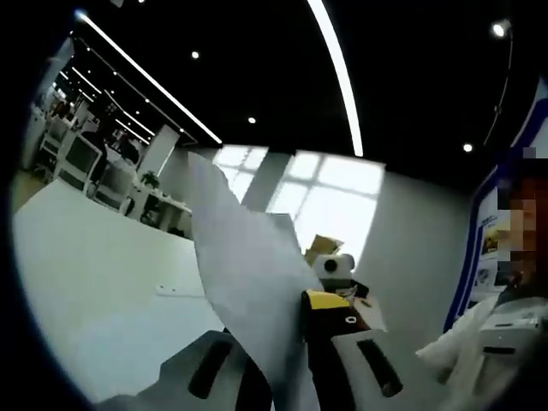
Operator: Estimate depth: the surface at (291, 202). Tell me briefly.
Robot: I'd say 3.07m.
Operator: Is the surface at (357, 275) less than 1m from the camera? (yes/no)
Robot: No
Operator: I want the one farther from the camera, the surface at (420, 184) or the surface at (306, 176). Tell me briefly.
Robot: The surface at (306, 176) is the farther one.
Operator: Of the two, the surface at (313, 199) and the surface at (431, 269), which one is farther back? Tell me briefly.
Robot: It would be the surface at (313, 199).
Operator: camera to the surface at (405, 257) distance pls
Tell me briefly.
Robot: Roughly 2.04m.
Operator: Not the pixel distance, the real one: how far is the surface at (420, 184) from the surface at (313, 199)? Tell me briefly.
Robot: The distance is about 1.80m.
